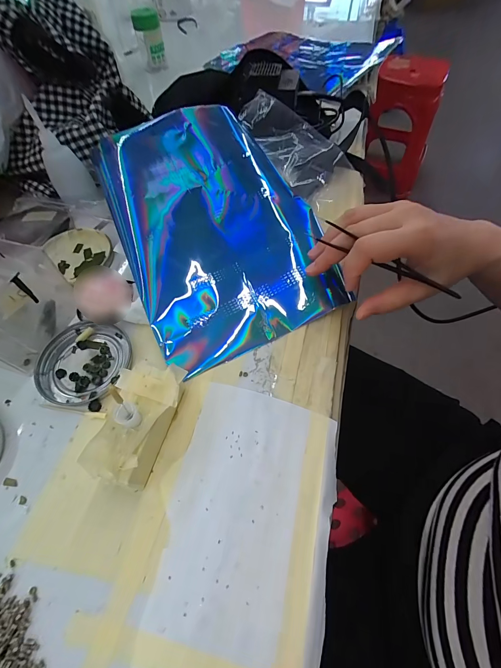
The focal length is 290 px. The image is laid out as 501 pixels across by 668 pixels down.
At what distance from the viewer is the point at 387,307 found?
0.798ft

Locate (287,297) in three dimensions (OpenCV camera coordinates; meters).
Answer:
(0.035, -0.035, 0.280)

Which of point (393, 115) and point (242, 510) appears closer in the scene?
point (242, 510)

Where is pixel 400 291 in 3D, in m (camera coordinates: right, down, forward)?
(0.122, -0.035, 0.240)

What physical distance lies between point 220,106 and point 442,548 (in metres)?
0.523

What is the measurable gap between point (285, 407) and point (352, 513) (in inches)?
13.45

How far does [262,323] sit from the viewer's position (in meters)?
0.274

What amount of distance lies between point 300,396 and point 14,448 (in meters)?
0.228

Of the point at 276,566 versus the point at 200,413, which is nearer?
the point at 276,566

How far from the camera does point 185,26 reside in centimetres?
78.5

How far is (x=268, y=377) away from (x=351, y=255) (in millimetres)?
119

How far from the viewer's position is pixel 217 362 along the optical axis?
25.8 cm

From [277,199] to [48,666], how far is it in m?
0.387

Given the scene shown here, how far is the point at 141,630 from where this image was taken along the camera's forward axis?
0.173 m

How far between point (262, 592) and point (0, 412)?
0.241 metres

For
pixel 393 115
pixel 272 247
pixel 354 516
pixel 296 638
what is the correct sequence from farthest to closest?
pixel 393 115, pixel 354 516, pixel 272 247, pixel 296 638

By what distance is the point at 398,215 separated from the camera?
0.225 meters

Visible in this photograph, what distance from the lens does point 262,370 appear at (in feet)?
0.837

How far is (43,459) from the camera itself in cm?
22.3

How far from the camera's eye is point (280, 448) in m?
0.222

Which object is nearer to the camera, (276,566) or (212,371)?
(276,566)

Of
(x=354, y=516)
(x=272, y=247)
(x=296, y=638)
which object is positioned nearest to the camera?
(x=296, y=638)

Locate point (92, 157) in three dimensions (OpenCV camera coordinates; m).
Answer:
(-0.189, -0.212, 0.351)
